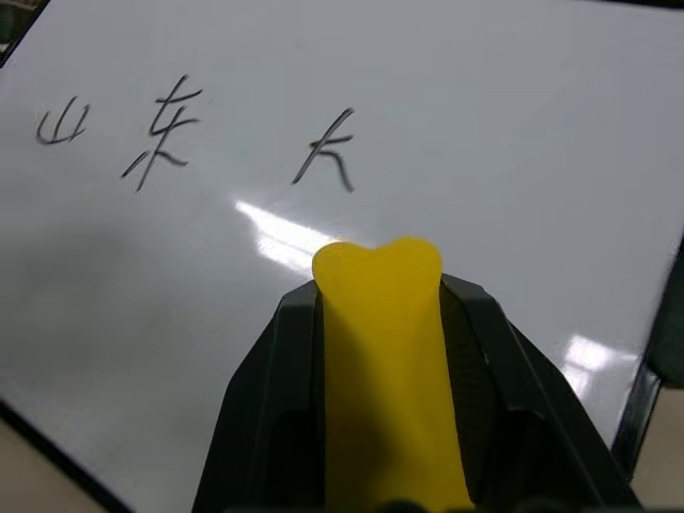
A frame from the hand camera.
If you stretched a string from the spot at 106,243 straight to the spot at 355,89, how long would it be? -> 3.9 inches
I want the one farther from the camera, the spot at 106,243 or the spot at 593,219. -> the spot at 106,243
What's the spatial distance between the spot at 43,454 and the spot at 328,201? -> 4.7 inches
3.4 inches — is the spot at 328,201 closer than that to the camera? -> no
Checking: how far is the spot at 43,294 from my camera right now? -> 5.7 inches
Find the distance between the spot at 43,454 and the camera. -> 5.1 inches
